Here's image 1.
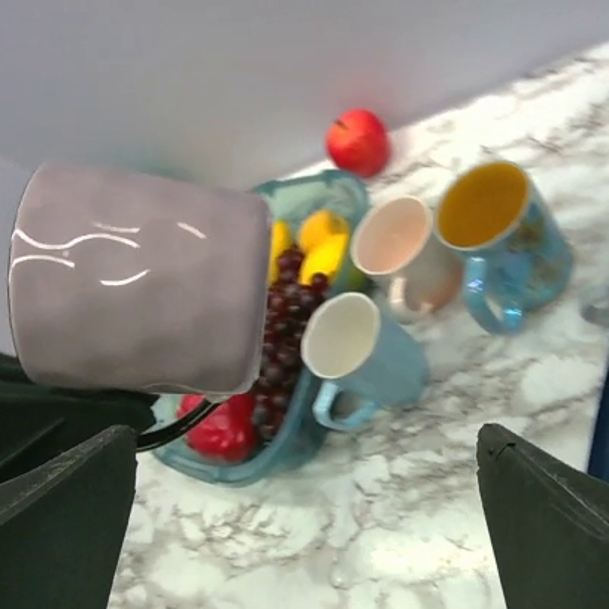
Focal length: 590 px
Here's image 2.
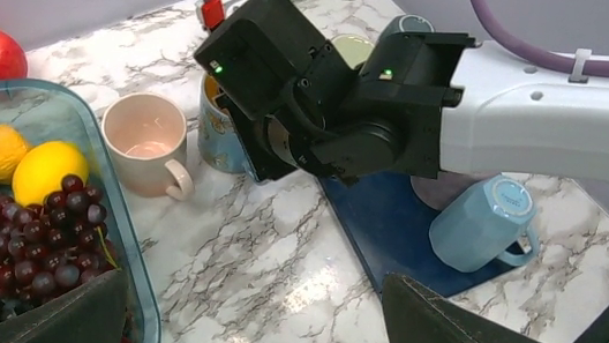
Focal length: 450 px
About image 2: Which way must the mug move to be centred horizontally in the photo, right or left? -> Right
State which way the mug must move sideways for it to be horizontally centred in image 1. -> Left
